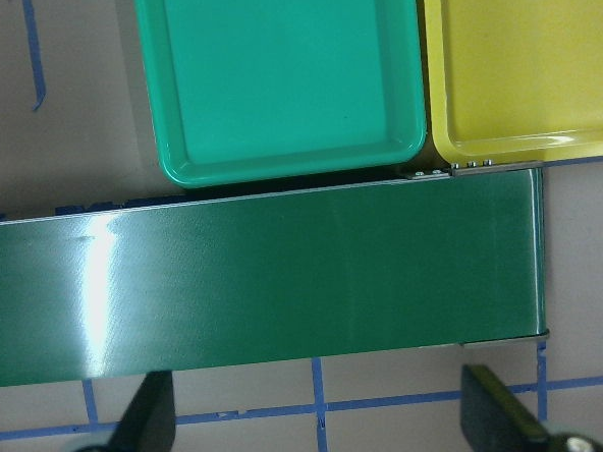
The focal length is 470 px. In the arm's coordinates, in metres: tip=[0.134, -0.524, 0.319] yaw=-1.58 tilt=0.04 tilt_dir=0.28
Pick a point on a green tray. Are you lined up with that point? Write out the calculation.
Green tray: at (284, 69)
Spot straight below the gripper: (297, 252)
Error right in the image ≈ -0.008 m
Error up in the image ≈ 0.169 m
Image right, in the arm's axes = (cos(yaw), sin(yaw)) = (cos(-1.58), sin(-1.58)) = (-0.009, -1.000)
Image up, in the arm's axes = (-sin(yaw), cos(yaw)) = (1.000, -0.009)
Move = error right × image right + error up × image up = -0.008 × (-0.009, -1.000) + 0.169 × (1.000, -0.009) = (0.169, 0.006) m
Goal = tip + move = (0.134, -0.524) + (0.169, 0.006) = (0.303, -0.518) m
Distance to move = √(0.169² + 0.006²) = 0.169 m
Lined up (within 0.02 m)? 0.169 ≥ 0.02, so no
